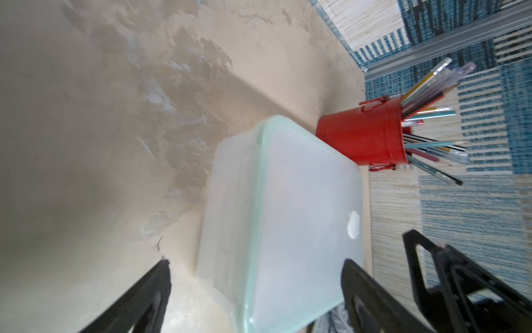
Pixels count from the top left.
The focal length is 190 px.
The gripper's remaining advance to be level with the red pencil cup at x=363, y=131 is 20.1 centimeters.
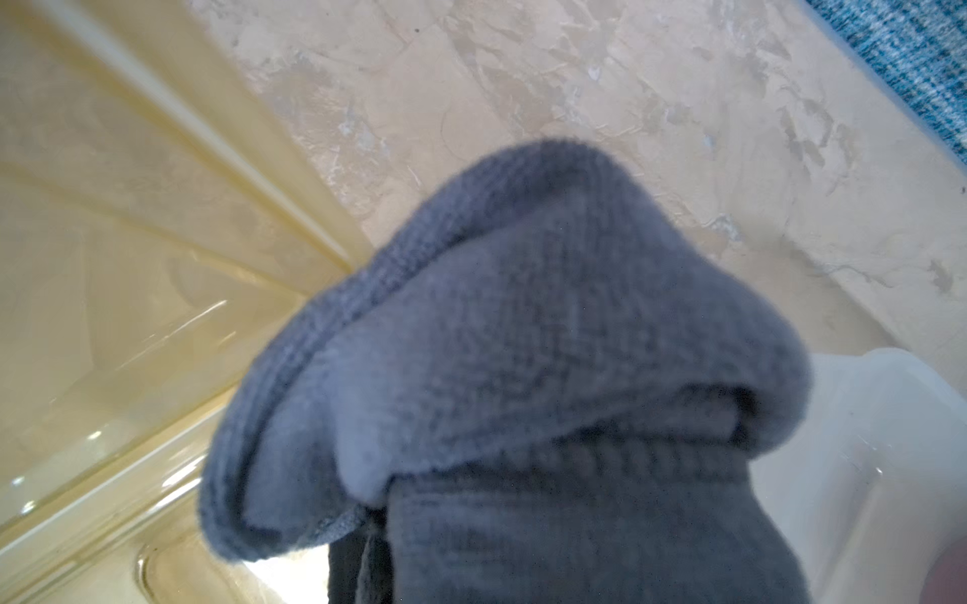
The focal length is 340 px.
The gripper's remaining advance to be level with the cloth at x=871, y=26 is 22.0 centimeters.
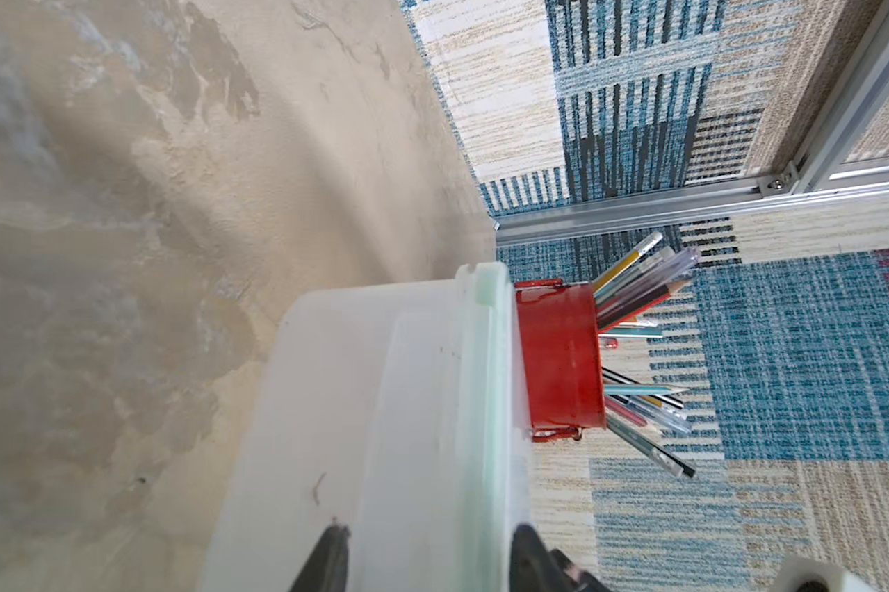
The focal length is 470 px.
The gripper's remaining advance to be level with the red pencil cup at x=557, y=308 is 19.5 centimeters.
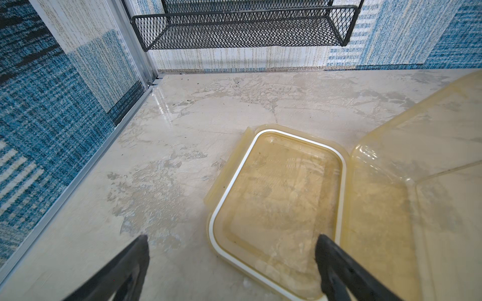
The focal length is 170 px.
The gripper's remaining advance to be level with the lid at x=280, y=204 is 7.4 centimeters.
